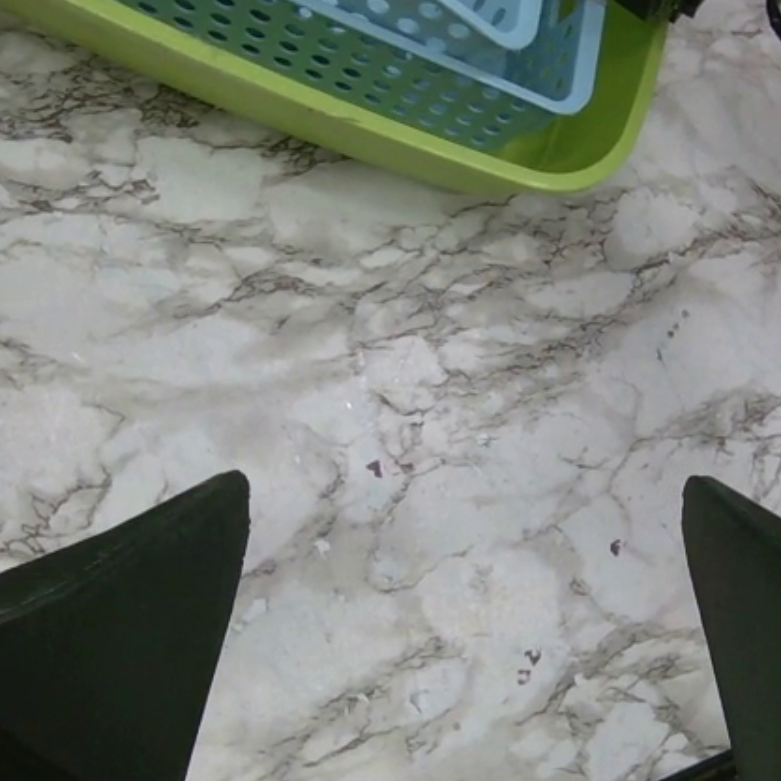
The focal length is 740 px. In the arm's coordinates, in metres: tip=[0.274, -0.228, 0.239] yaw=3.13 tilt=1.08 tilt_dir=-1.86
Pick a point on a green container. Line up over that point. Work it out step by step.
Green container: pixel (579, 147)
Going straight down, the gripper lands at: (268, 497)
Offset right in the picture ~ 0.142 m
Offset up in the picture ~ 0.184 m
Picture right, in the arm's axes = (cos(yaw), sin(yaw)) = (cos(3.13), sin(3.13)) = (-1.000, 0.012)
Picture up, in the arm's axes = (-sin(yaw), cos(yaw)) = (-0.012, -1.000)
Move = offset right * picture right + offset up * picture up = 0.142 * (-1.000, 0.012) + 0.184 * (-0.012, -1.000) = (-0.144, -0.182) m
Target = tip + move = (0.274, -0.228) + (-0.144, -0.182) = (0.130, -0.410) m
Length of the move = sqrt((-0.144)**2 + (-0.182)**2) = 0.232 m
Lined up to begin with (within 0.02 m)? 0.232 >= 0.02, so no
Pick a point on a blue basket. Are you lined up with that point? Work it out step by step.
Blue basket: pixel (442, 6)
Going straight down, the gripper lands at: (268, 497)
Offset right in the picture ~ 0.039 m
Offset up in the picture ~ 0.193 m
Picture right, in the arm's axes = (cos(yaw), sin(yaw)) = (cos(3.13), sin(3.13)) = (-1.000, 0.012)
Picture up, in the arm's axes = (-sin(yaw), cos(yaw)) = (-0.012, -1.000)
Move = offset right * picture right + offset up * picture up = 0.039 * (-1.000, 0.012) + 0.193 * (-0.012, -1.000) = (-0.041, -0.193) m
Target = tip + move = (0.274, -0.228) + (-0.041, -0.193) = (0.233, -0.421) m
Length of the move = sqrt((-0.041)**2 + (-0.193)**2) = 0.197 m
Lined up (within 0.02 m)? 0.197 >= 0.02, so no
